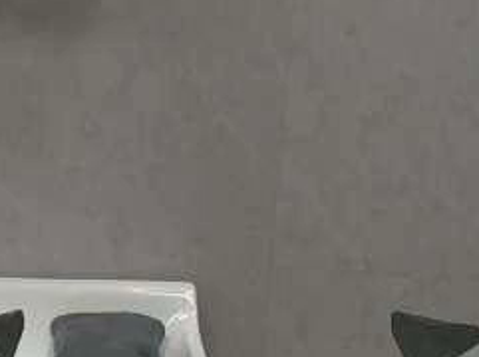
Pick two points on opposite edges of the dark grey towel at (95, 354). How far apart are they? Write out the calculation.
True size ≈ 9.0 cm
Edge pixels: (54, 354), (159, 354)
Apparent size = 159 − 54 = 105 px
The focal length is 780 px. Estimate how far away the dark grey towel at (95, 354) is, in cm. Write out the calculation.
Distance from the camera = focal length × true size ÷ apparent size = 780 × 9.0 ÷ 105 = 66.9 cm
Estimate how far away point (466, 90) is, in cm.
76.1
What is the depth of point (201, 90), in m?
0.734
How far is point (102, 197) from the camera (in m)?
0.746
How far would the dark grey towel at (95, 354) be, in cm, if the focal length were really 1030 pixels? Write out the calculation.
Distance from the camera = focal length × true size ÷ apparent size = 1030 × 9.0 ÷ 105 = 88.3 cm
